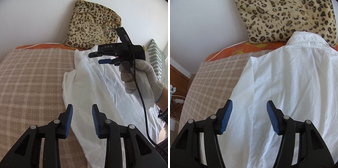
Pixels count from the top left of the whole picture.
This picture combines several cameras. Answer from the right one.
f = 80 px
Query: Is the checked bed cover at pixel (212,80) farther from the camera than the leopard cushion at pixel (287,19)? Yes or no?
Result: yes
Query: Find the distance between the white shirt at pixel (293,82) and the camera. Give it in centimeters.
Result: 15.1
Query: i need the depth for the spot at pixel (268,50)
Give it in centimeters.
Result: 24.4
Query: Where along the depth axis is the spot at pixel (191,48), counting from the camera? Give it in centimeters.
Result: 52.4
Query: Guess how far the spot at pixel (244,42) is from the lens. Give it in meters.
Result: 0.331
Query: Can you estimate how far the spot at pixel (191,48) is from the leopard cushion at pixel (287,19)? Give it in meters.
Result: 0.785
